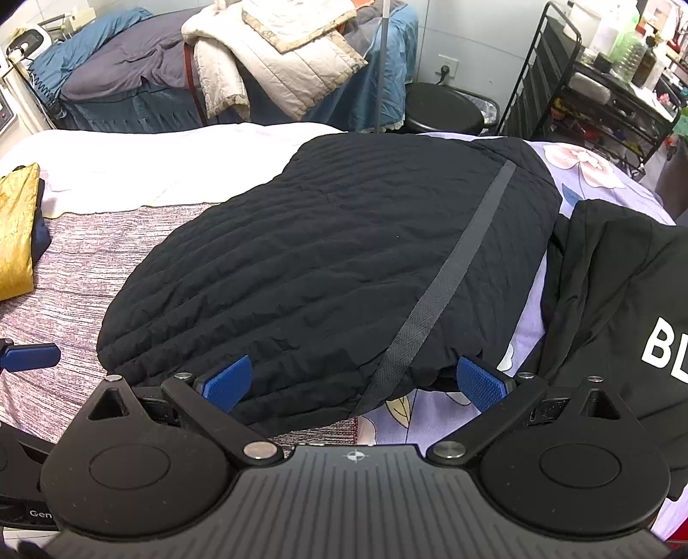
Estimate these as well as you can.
### Let me know the depth of the jacket near [327, 245]. Use a full sentence.
From where the picture was taken, the jacket near [327, 245] is about 0.209 m away.

### Find the depth of point [430, 432]. Use a full sentence.
As far as I can tell, point [430, 432] is 0.291 m from the camera.

### Estimate the extra distance from the camera to point [301, 27] compared with point [150, 348]. Use a full sentence.
Along the depth axis, point [301, 27] lies beyond point [150, 348] by 0.316 m.

### Point [512, 429] or point [508, 302], farther from camera? Use a full sentence.
Comparing how far point [512, 429] and point [508, 302] are from the camera, the farther is point [508, 302].

### Point [227, 104] nearer to the lens than point [517, 148]? Reply YES or NO.
NO.

### Please compute the straight-line distance between the jacket near [327, 245] and point [227, 104]. Use a full sentence.
The distance of the jacket near [327, 245] from point [227, 104] is about 0.612 m.

